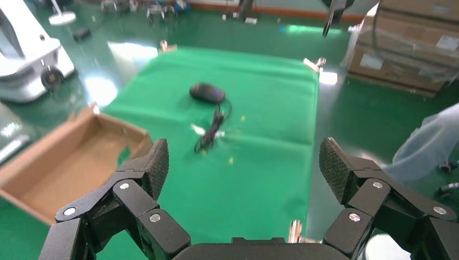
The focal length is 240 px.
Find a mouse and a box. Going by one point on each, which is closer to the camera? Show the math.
Mouse: pixel (204, 91), depth ≈ 66.7 cm
Box: pixel (67, 164), depth ≈ 53.8 cm
Depths: 53.8 < 66.7
Closer: box
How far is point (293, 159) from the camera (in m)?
0.535
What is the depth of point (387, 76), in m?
1.858
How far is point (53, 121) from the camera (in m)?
1.853
